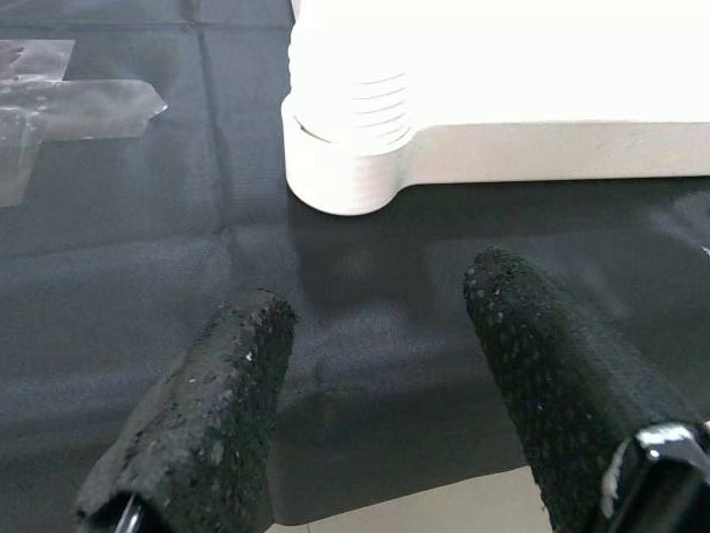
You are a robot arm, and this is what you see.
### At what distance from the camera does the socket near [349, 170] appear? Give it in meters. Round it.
It's 0.20 meters away.

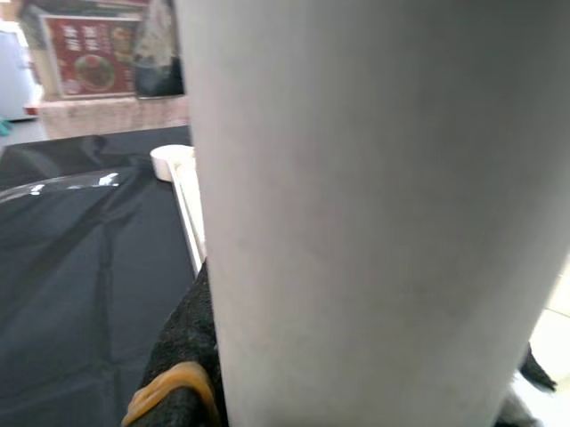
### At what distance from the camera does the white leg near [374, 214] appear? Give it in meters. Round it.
It's 0.05 meters away.

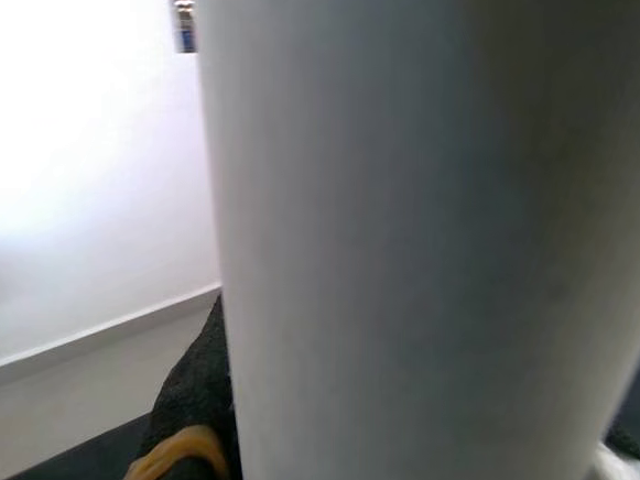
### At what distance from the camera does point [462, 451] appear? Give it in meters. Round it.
It's 0.05 meters away.

